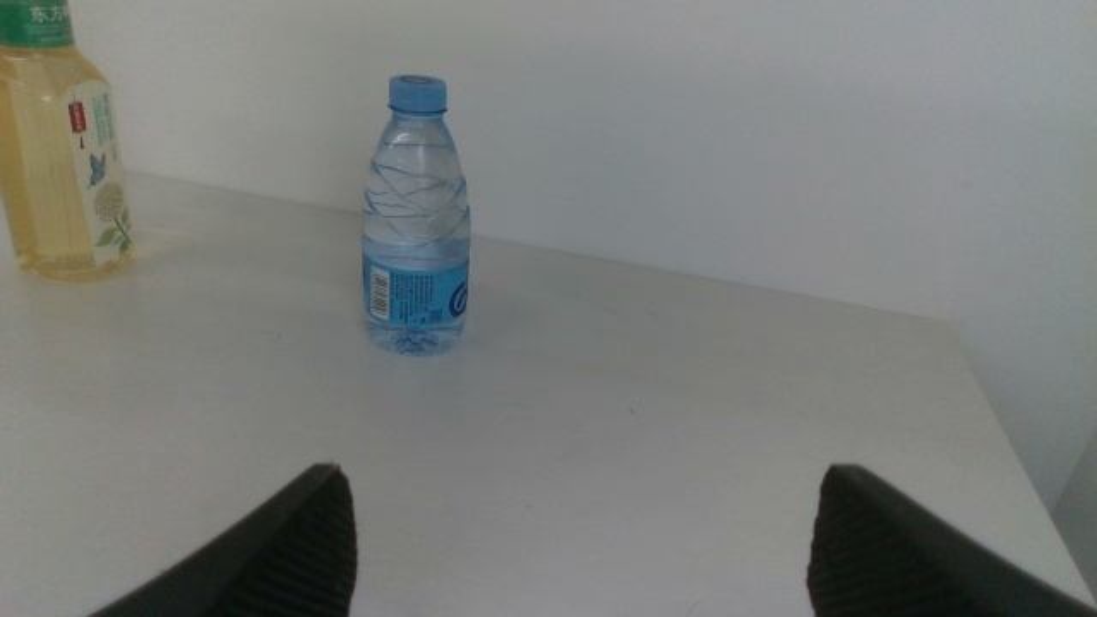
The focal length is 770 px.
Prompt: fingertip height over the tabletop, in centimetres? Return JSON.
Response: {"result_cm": 17.5}

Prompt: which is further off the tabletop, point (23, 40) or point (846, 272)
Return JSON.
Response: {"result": "point (23, 40)"}

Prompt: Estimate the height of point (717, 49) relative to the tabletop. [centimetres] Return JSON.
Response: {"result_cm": 17.9}

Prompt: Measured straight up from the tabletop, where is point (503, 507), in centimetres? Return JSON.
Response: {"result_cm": 0.0}

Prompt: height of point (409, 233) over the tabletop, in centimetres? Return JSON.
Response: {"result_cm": 8.3}

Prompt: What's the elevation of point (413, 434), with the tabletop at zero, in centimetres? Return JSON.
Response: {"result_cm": 0.0}

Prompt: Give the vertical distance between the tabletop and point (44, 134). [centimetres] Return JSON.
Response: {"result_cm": 10.0}

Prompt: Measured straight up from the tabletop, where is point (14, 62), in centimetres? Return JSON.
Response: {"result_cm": 14.2}

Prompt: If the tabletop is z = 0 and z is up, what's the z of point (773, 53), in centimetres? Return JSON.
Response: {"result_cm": 18.2}

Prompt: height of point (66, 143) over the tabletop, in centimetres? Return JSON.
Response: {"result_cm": 9.5}

